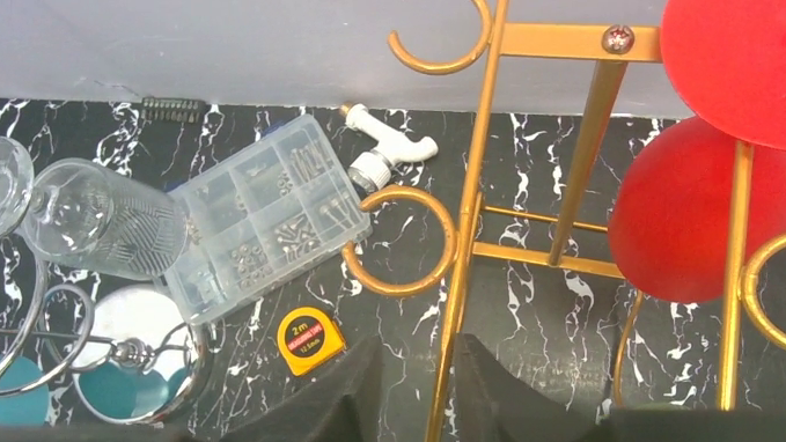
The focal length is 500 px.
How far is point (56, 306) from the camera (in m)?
0.54
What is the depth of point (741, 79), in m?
0.14
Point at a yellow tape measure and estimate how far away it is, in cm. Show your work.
Pixel: (308, 336)
Opposite edges: (281, 353), (332, 321)
Apparent size = √((332 − 281)² + (353 − 321)²) = 60 px
True size ≈ 5.7 cm
Distance from the camera = focal length × true size / apparent size = 500 × 5.7 / 60 = 47.5 cm
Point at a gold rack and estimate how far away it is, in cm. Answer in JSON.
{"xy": [618, 44], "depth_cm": 14.6}
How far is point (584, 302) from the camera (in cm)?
46.7
